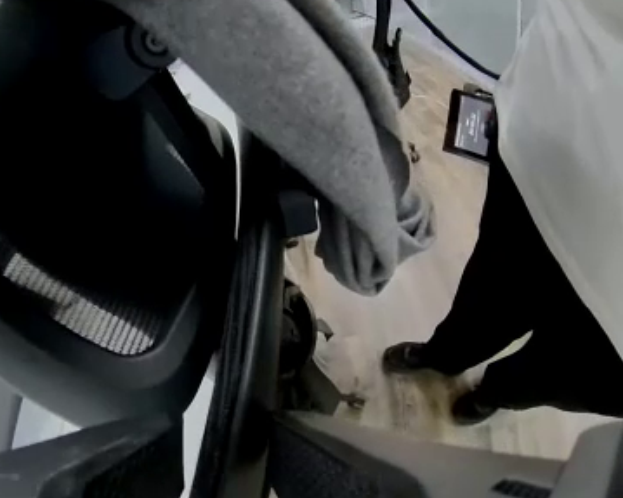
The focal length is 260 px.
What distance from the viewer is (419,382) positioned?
1.039m

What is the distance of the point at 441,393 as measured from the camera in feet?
3.288

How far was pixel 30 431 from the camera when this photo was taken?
303 mm

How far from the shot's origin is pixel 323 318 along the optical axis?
125.9 cm

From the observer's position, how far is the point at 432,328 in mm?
1178

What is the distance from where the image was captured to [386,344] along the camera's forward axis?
1.153m

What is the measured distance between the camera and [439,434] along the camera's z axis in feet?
2.950

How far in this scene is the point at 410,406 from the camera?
98.1 cm
